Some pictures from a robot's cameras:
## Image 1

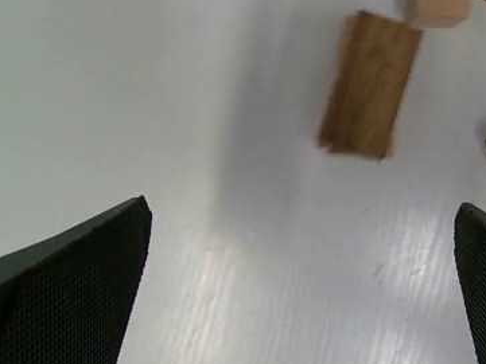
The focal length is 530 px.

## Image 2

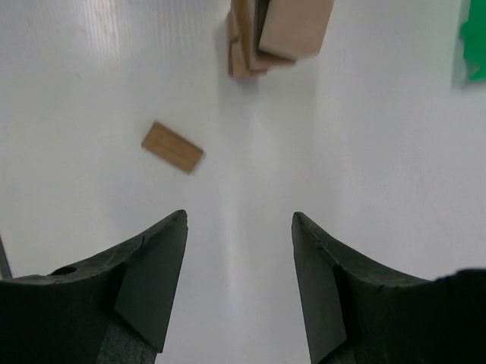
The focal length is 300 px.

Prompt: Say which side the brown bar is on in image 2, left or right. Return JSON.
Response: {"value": "left"}

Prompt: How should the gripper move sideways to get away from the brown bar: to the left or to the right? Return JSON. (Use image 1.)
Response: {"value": "left"}

